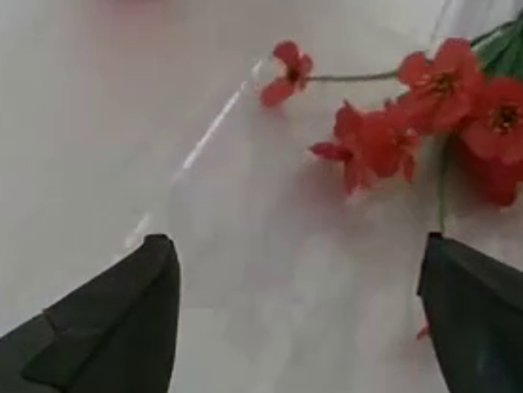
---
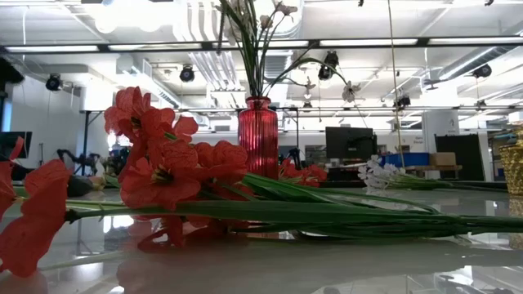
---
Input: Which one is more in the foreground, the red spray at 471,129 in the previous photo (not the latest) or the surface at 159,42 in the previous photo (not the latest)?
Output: The red spray at 471,129 in the previous photo (not the latest).
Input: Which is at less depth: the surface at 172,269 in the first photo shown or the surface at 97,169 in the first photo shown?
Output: The surface at 172,269 in the first photo shown.
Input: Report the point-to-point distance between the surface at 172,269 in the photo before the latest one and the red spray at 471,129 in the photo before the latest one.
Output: ~180mm.
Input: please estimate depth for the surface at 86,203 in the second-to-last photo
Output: ~241mm.
